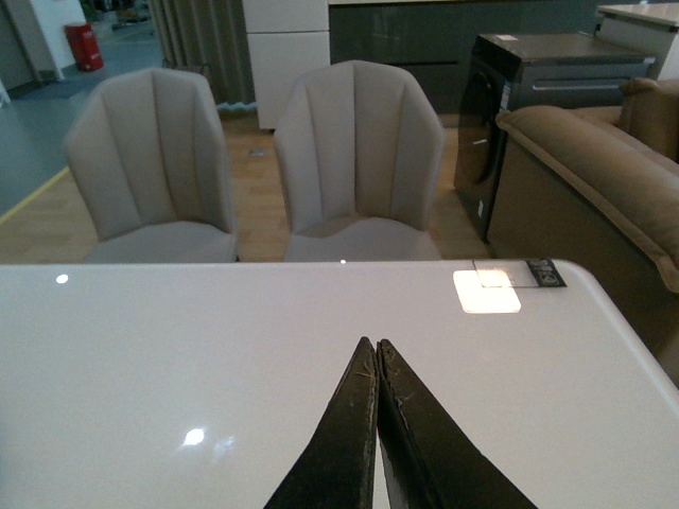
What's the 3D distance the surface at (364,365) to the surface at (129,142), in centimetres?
132.6

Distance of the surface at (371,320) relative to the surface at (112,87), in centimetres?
102.1

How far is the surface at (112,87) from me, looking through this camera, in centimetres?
115.1

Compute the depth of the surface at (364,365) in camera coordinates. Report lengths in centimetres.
8.8

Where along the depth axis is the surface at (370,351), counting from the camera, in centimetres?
9.4

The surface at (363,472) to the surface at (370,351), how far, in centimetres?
3.4

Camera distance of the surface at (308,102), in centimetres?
115.4

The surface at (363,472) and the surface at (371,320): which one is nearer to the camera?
surface at (363,472)

